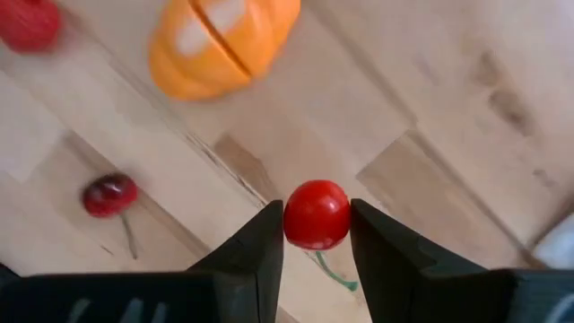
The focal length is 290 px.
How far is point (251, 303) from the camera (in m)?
0.06
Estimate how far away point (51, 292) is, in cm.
3.5
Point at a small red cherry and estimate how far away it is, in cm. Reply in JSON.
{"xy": [316, 213], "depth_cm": 9.7}
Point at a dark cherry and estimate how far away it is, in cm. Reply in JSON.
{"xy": [109, 194], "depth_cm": 13.7}
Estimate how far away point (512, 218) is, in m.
0.16
